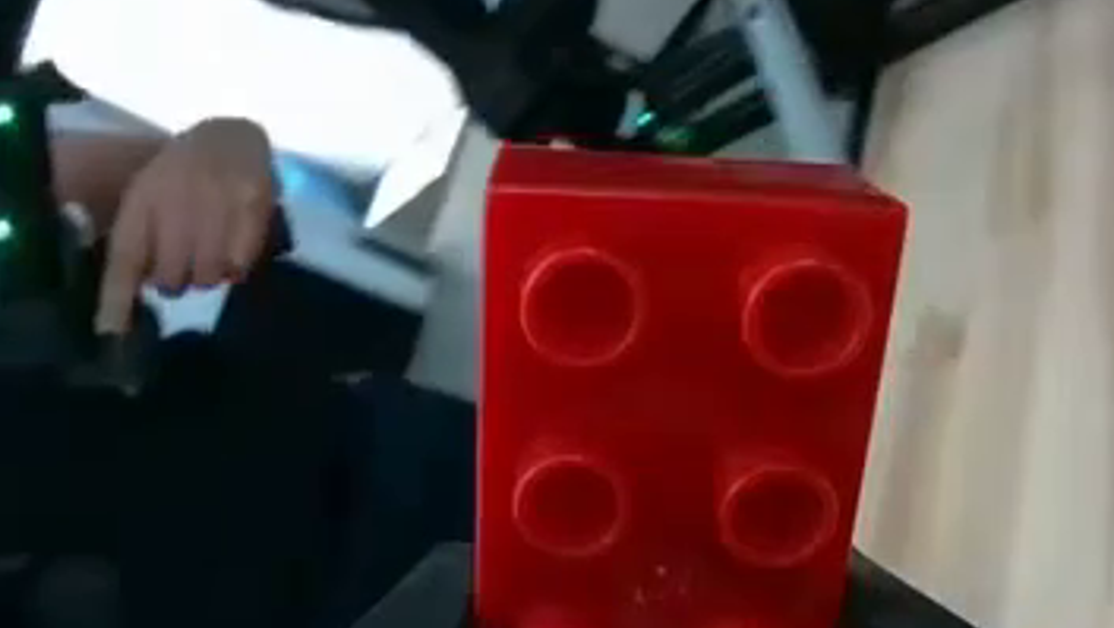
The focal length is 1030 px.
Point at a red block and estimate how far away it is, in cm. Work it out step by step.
Position in the image: (670, 493)
Endpoints: (479, 499), (853, 524)
Span in the image = √((853 − 479)² + (524 − 499)²) = 375 px
Actual span ≈ 3.0 cm
Depth = focal length × actual span ÷ span in the image = 1030 × 3.0 ÷ 375 = 8.2 cm
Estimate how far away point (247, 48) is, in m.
3.46
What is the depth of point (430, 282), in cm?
383.5
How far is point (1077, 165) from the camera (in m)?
0.48
